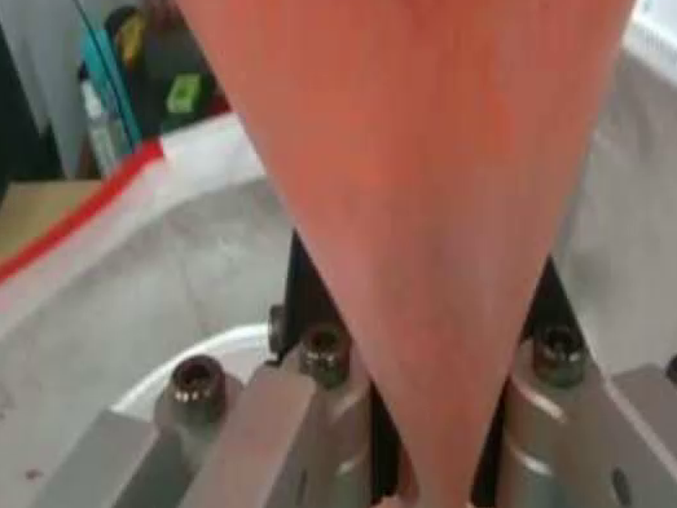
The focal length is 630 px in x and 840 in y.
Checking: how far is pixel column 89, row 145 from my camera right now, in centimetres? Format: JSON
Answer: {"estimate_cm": 105.7}
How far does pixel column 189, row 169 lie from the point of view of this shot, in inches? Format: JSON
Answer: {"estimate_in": 10.7}
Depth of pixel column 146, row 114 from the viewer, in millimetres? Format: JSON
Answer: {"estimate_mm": 1110}
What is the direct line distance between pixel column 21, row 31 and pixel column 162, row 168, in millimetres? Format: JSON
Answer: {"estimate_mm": 744}
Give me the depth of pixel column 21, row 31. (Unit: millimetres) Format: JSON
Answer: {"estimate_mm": 882}
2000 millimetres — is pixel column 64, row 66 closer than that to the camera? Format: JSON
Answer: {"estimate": true}
